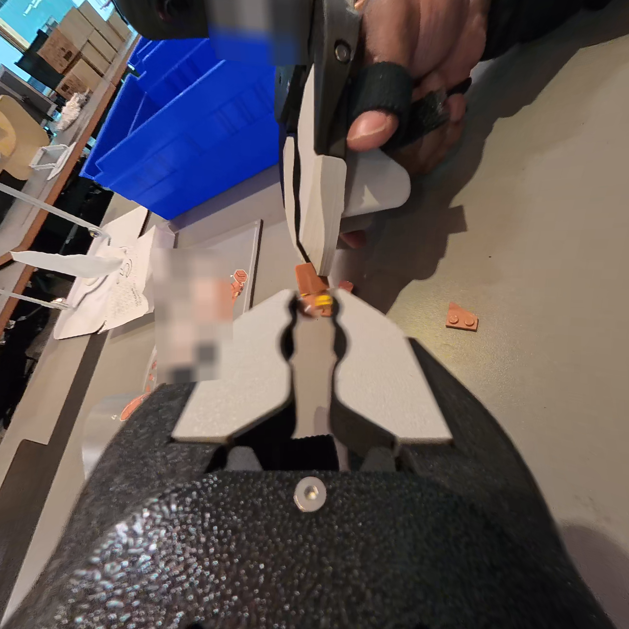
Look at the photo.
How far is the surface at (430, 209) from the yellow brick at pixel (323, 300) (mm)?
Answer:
117
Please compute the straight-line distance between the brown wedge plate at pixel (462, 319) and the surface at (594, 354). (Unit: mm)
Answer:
57
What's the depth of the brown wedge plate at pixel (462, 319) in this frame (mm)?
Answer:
154
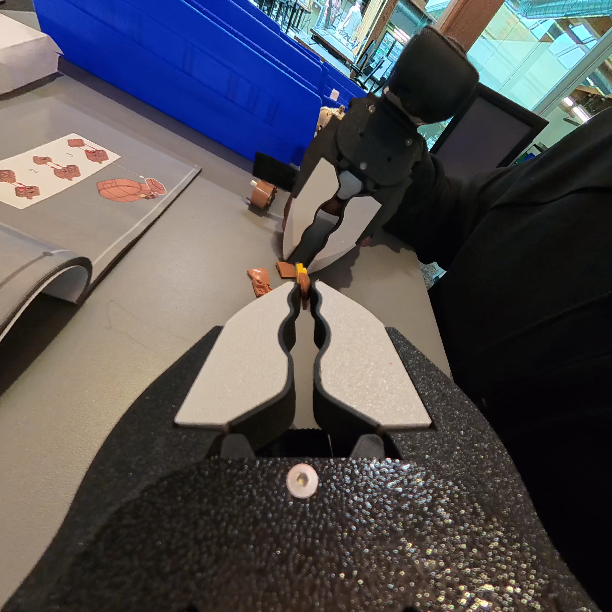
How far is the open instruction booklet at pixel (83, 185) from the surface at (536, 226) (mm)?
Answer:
408
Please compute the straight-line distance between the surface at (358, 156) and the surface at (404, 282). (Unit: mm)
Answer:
187
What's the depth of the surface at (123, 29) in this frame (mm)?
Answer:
244
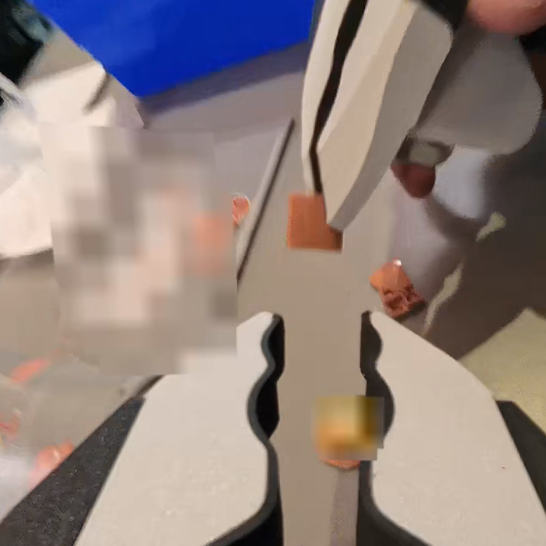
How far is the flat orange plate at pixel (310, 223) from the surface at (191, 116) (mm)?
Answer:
270
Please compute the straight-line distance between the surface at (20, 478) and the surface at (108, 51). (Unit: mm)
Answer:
324
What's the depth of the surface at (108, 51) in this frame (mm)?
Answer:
414
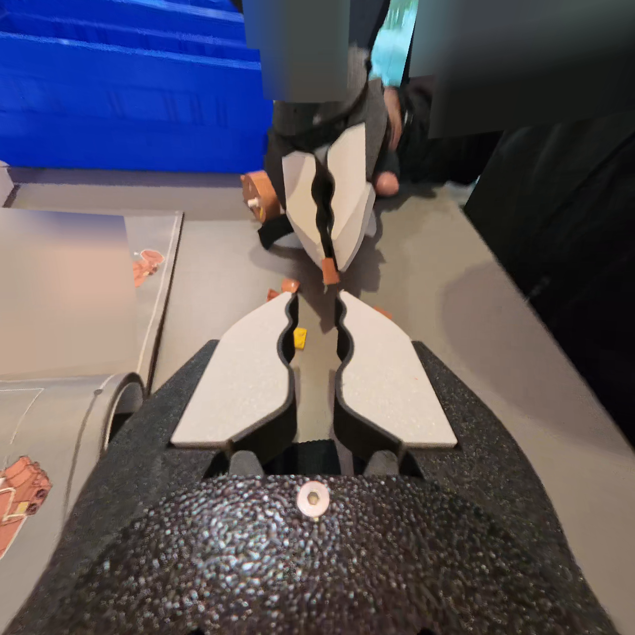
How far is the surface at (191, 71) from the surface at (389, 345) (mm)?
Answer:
292
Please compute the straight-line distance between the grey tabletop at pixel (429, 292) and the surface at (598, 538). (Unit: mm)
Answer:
184
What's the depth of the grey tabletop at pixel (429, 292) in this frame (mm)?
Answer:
246
